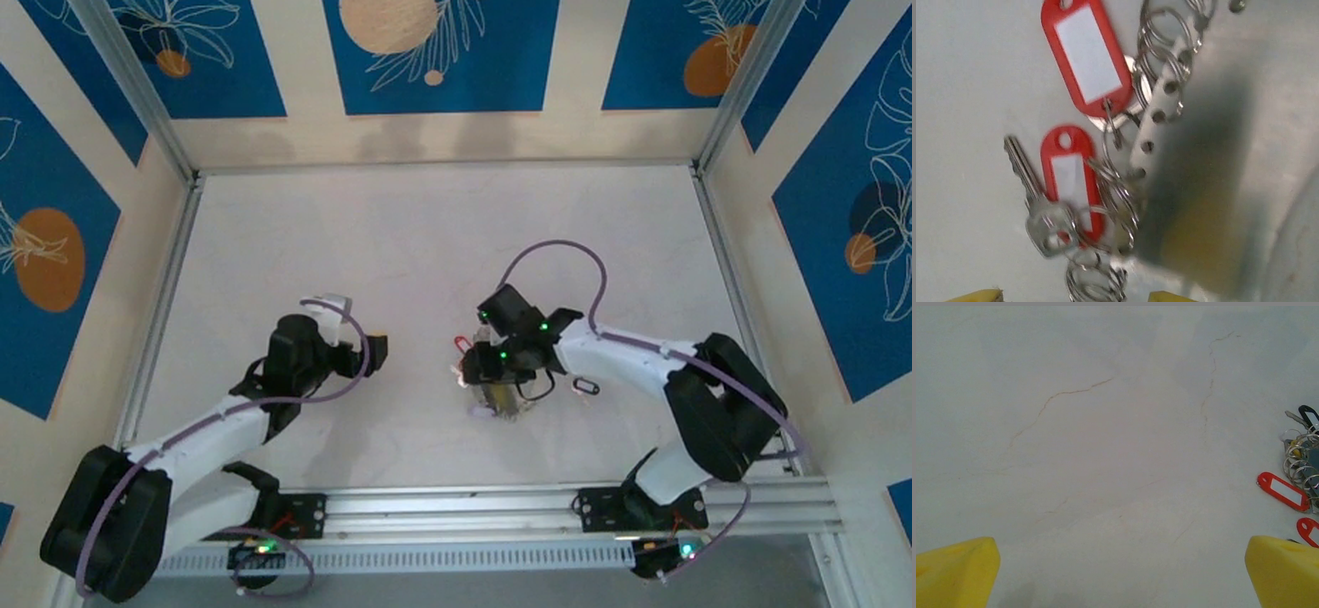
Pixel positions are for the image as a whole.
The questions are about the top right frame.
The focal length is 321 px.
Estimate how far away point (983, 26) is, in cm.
12.7
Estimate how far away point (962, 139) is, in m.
0.143
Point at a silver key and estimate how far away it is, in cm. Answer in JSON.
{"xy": [1034, 204], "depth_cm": 13.5}
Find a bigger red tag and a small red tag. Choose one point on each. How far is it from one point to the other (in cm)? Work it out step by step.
Bigger red tag: pixel (1085, 54), depth: about 11.1 cm
Small red tag: pixel (1071, 179), depth: about 12.6 cm
Gap across the image: about 4.4 cm
Depth gap = 12.6 - 11.1 = 1.5 cm
Total distance = sqrt(gap across the image^2 + depth gap^2) = sqrt(4.4^2 + 1.5^2) = 4.6 cm
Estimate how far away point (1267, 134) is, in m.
0.097
